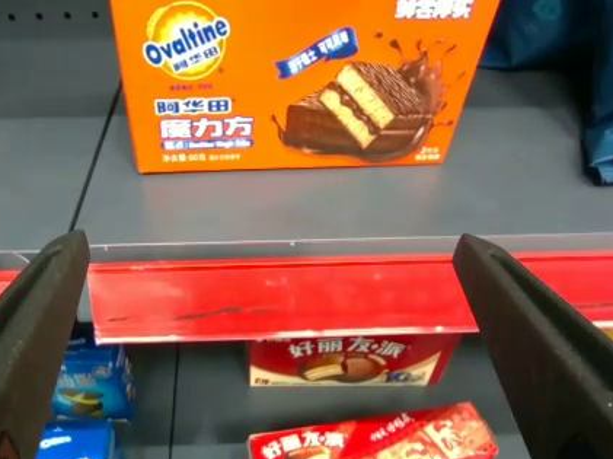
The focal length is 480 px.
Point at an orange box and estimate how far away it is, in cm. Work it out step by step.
Location: (302, 80)
Edges: (123, 87), (469, 87)
Size in pixels = 469 - 123 = 346 px
Real size: about 16.8 cm
Depth = focal length * real size / size in pixels = 480 * 16.8 / 346 = 23.3 cm
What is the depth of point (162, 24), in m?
0.205
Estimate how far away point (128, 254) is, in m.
0.218
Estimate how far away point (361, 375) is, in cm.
59.6
